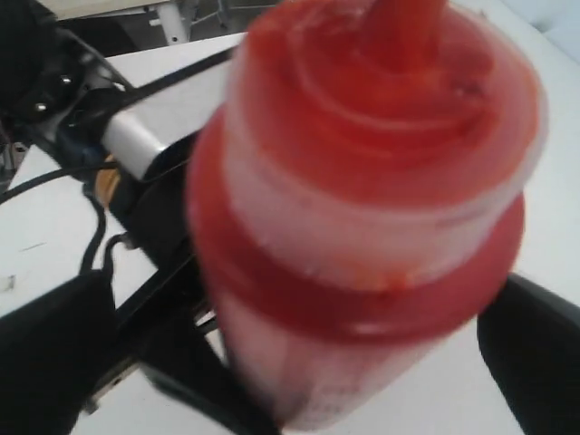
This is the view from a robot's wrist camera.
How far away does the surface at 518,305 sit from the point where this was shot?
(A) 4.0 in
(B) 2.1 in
A
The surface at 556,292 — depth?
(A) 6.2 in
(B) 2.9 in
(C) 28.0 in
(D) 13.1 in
D
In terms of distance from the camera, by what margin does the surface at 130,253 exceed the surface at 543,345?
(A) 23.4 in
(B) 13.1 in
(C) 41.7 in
B
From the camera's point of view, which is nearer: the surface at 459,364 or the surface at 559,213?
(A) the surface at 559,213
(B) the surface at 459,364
B
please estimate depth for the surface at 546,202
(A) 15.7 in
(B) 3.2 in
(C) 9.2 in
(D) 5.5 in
A
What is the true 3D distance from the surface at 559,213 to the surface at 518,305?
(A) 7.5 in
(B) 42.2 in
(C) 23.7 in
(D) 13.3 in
D
